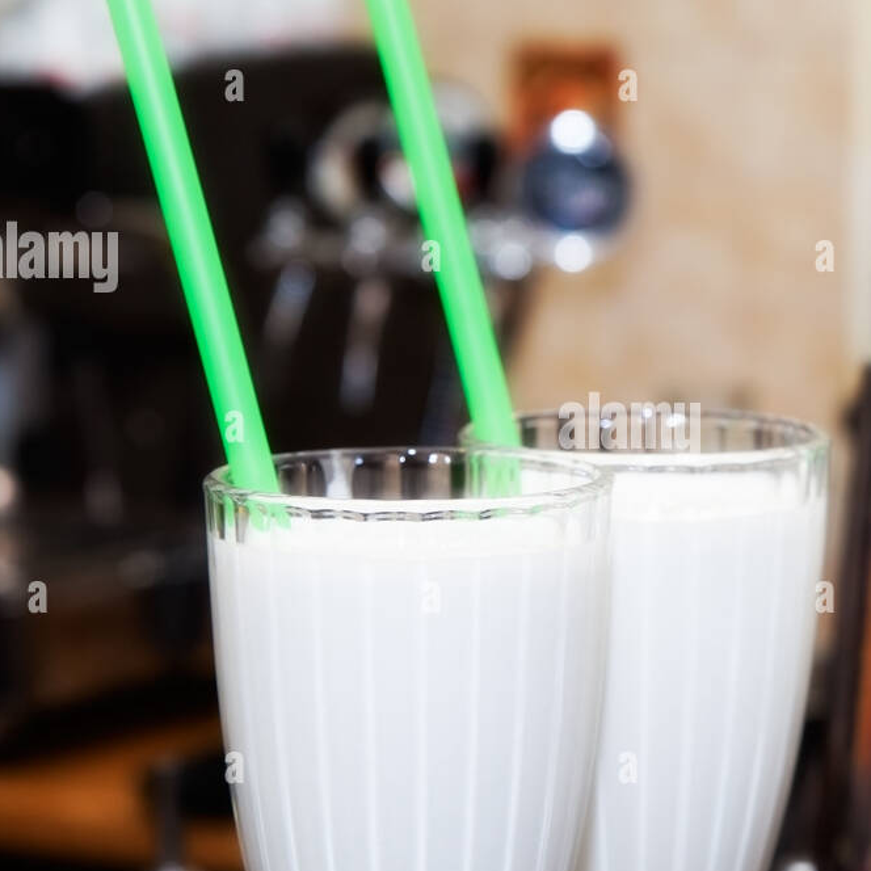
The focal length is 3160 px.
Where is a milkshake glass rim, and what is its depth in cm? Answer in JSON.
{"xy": [423, 508], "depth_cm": 64.6}
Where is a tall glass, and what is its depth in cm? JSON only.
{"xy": [693, 689], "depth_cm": 71.6}
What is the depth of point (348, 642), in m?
0.66
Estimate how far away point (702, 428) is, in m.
0.76
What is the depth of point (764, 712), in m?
0.73
